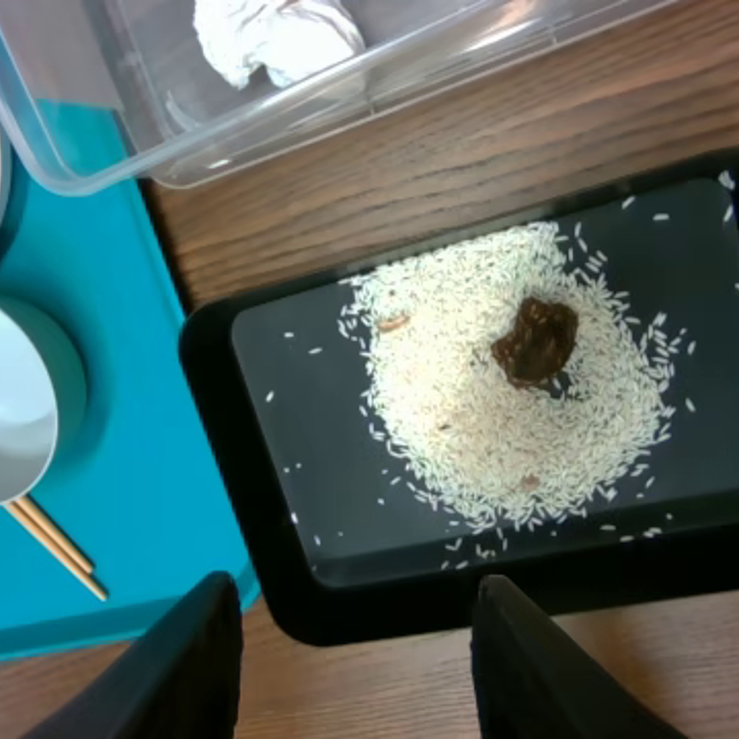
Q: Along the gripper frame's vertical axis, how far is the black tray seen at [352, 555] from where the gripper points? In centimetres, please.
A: Down by 17.8 cm.
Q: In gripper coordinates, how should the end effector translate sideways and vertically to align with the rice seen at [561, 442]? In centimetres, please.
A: Right by 10.1 cm, down by 9.9 cm.
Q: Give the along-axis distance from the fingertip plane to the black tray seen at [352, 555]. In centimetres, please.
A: Approximately 22.2 cm.
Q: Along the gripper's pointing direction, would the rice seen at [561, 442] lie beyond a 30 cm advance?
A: No.
